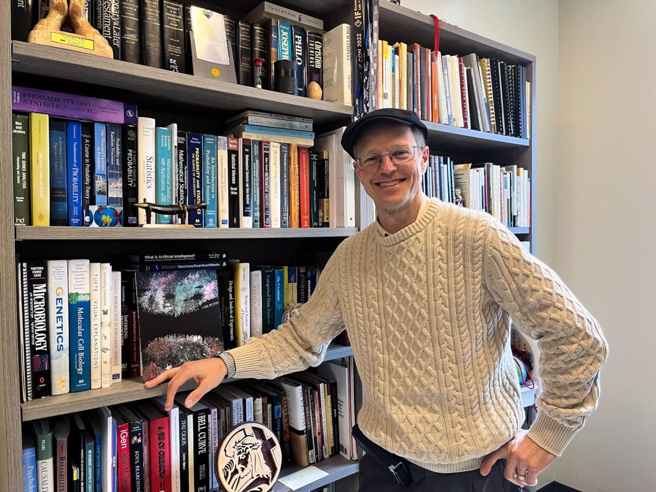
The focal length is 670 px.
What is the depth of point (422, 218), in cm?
151.8
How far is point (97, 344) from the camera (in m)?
1.442
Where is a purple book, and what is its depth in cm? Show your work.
Position in the image: (71, 106)
Endpoints: (12, 97), (135, 115)
Apparent span = sqrt((135 - 12)^2 + (115 - 97)^2) = 124 px
True span ≈ 26.2 cm
Distance = focal length * true span / apparent span = 670 * 26.2 / 124 = 141.6 cm
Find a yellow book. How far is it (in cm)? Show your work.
Position in the image: (40, 168)
Endpoints: (37, 112), (41, 224)
Apparent span = sqrt((41 - 37)^2 + (224 - 112)^2) = 112 px
True span ≈ 22.6 cm
Distance = focal length * true span / apparent span = 670 * 22.6 / 112 = 135.2 cm
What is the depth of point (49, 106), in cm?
138.8
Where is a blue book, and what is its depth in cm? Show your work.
Position in the image: (78, 324)
Endpoints: (77, 259), (81, 390)
Apparent span = sqrt((81 - 77)^2 + (390 - 259)^2) = 131 px
True span ≈ 27.2 cm
Distance = focal length * true span / apparent span = 670 * 27.2 / 131 = 139.1 cm
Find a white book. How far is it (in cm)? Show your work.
Position in the image: (58, 327)
Endpoints: (56, 259), (60, 393)
Apparent span = sqrt((60 - 56)^2 + (393 - 259)^2) = 134 px
True span ≈ 27.5 cm
Distance = focal length * true span / apparent span = 670 * 27.5 / 134 = 137.5 cm
